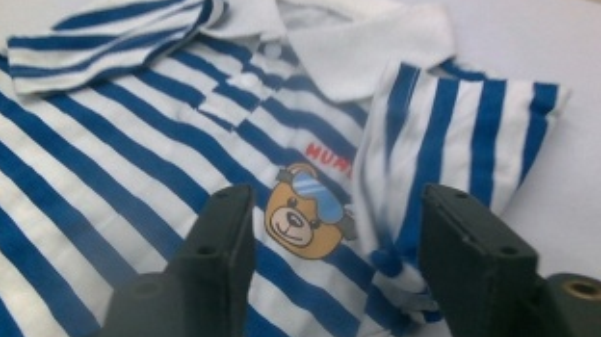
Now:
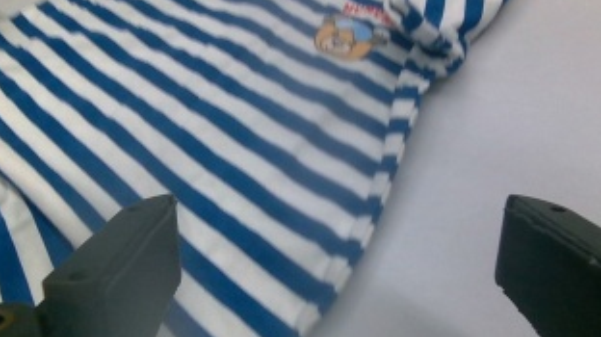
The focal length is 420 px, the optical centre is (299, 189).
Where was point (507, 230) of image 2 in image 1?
on the gripper
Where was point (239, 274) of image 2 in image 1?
out of view
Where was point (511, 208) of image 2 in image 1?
on the gripper
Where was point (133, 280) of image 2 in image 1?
on the gripper
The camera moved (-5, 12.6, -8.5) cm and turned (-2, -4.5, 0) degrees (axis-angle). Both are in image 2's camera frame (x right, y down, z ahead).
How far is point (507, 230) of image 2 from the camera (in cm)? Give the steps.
In image 1: it moves with the camera, so can't triangulate
Depth ≈ 9.3 cm
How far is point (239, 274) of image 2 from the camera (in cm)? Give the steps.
In image 1: out of view, so can't triangulate
Depth ≈ 14.7 cm
